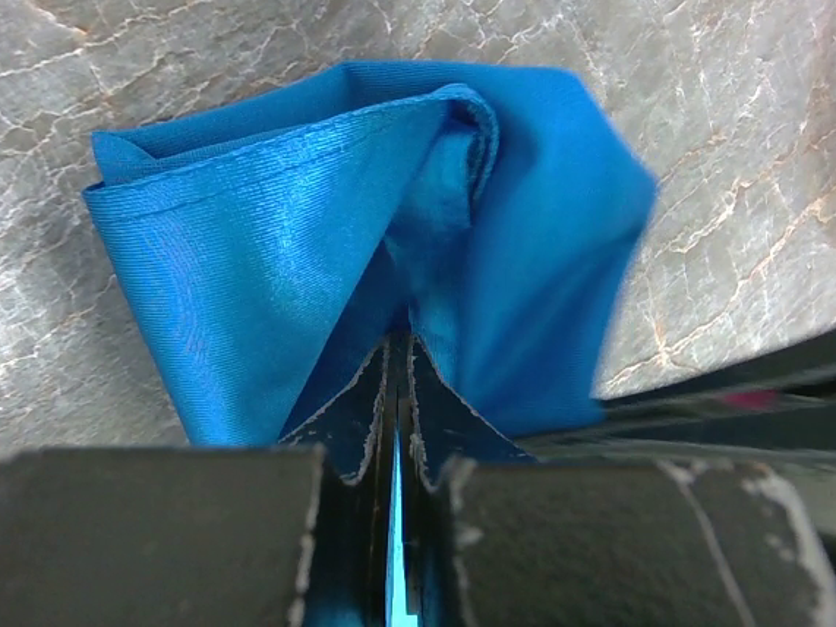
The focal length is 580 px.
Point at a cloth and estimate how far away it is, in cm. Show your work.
Pixel: (463, 202)
Opposite edges: (113, 260), (638, 240)
Apparent span = sqrt((638 - 113)^2 + (260 - 240)^2) = 525 px
Physical span ≈ 11.1 cm
Depth = focal length * physical span / apparent span = 580 * 11.1 / 525 = 12.3 cm
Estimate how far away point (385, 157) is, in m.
0.113
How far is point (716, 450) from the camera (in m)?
0.093
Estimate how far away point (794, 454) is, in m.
0.084
